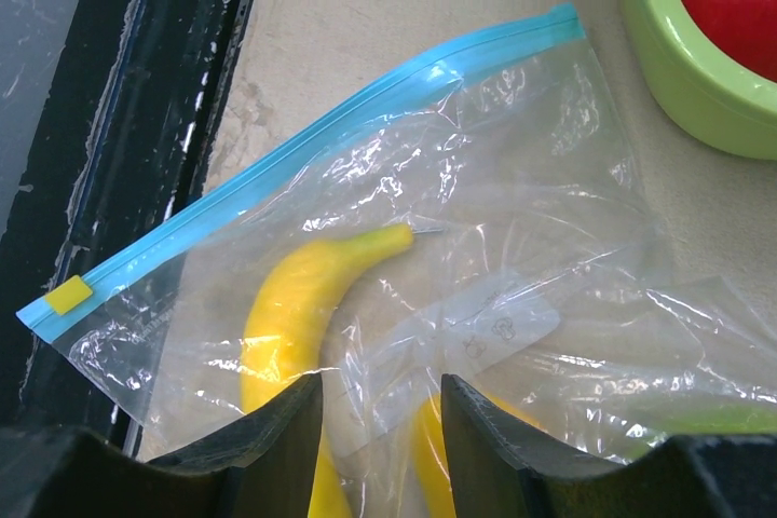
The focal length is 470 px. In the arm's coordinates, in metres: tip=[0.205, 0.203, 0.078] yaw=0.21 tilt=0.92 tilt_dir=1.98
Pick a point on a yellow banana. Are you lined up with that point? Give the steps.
Yellow banana: at (309, 281)
Where the gripper would land if lowered straight down: (417, 367)
Error right in the image ≈ -0.046 m
Error up in the image ≈ 0.039 m
Image right, in the arm's axes = (cos(yaw), sin(yaw)) = (cos(0.21), sin(0.21)) = (0.978, 0.208)
Image up, in the arm's axes = (-sin(yaw), cos(yaw)) = (-0.208, 0.978)
Move = error right * image right + error up * image up = -0.046 * (0.978, 0.208) + 0.039 * (-0.208, 0.978) = (-0.053, 0.029) m
New position = tip + move = (0.205, 0.203) + (-0.053, 0.029) = (0.152, 0.232) m
Distance to move = sqrt((-0.053)^2 + 0.029^2) = 0.060 m
Lined up (within 0.02 m)? 0.060 >= 0.02, so no
